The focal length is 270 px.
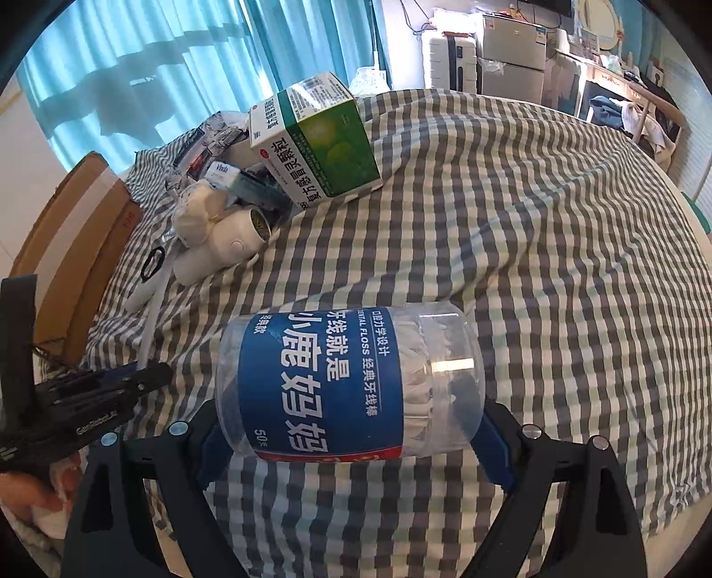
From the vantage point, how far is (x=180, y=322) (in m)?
0.207

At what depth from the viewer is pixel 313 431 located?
0.074 m

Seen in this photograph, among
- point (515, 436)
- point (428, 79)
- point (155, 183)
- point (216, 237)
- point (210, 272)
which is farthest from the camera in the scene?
point (428, 79)

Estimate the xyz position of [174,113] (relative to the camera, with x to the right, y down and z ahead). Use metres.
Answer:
(-0.850, -0.861, 0.844)

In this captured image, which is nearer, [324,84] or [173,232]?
[324,84]

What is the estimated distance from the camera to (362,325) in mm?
86

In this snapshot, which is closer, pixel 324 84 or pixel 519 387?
pixel 519 387

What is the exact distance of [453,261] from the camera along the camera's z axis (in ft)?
0.597

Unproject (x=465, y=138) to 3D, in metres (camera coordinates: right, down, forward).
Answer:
(0.108, -0.157, 0.223)

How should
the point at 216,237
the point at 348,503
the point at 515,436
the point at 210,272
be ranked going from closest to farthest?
1. the point at 515,436
2. the point at 348,503
3. the point at 216,237
4. the point at 210,272

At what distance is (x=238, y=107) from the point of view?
54.35 inches

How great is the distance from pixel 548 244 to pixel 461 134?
13.6 cm

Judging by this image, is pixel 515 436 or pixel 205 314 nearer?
pixel 515 436

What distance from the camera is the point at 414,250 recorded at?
0.667 ft

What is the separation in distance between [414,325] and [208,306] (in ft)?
0.626

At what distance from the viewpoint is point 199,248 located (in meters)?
0.211

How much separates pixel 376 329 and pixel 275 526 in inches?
5.64

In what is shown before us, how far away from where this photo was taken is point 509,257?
6.94 inches

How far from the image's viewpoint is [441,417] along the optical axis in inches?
2.97

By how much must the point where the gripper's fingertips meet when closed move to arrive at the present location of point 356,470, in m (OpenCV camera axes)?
(-0.001, 0.064, 0.008)

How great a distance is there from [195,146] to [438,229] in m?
0.281

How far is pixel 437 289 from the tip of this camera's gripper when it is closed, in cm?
7.7

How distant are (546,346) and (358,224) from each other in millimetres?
170

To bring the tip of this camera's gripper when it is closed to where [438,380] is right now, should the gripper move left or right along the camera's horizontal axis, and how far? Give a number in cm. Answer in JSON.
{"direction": "right", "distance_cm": 2.3}

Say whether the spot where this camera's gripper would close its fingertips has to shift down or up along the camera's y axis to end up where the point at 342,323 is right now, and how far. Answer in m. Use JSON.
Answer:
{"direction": "up", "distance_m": 0.028}

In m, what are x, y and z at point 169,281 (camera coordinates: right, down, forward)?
(-0.198, -0.017, 0.242)

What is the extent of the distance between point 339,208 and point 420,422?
0.193m
